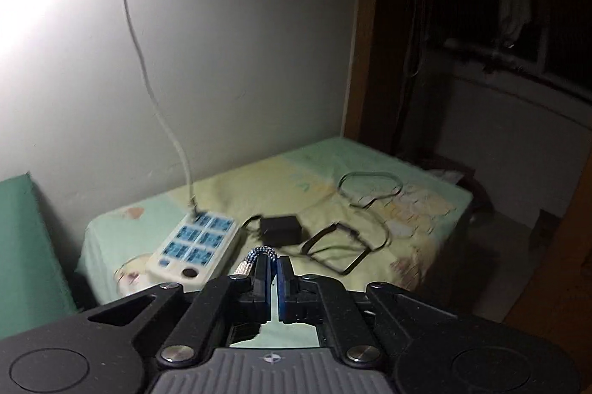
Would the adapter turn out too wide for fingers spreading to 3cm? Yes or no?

yes

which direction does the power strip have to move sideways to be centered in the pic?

right

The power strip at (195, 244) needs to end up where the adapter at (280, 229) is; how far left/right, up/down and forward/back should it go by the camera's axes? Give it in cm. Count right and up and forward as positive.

(+13, +2, +5)

